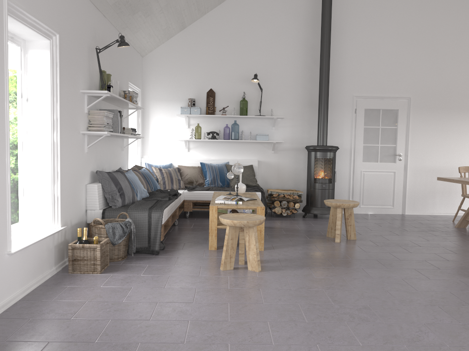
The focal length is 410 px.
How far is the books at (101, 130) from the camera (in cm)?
444.0
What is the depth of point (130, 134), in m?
5.444
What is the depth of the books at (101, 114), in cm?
443.5
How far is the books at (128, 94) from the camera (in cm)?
559.3
